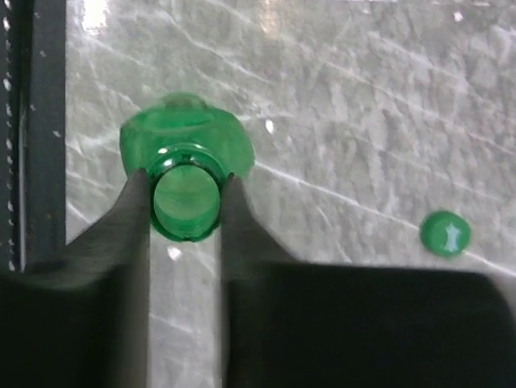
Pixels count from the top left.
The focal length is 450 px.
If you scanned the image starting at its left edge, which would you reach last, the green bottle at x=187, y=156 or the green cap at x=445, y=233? the green cap
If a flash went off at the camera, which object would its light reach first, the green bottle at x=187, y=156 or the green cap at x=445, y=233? the green bottle
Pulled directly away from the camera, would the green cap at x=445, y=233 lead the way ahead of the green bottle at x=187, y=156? yes
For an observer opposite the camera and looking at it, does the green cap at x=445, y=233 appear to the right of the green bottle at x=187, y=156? no
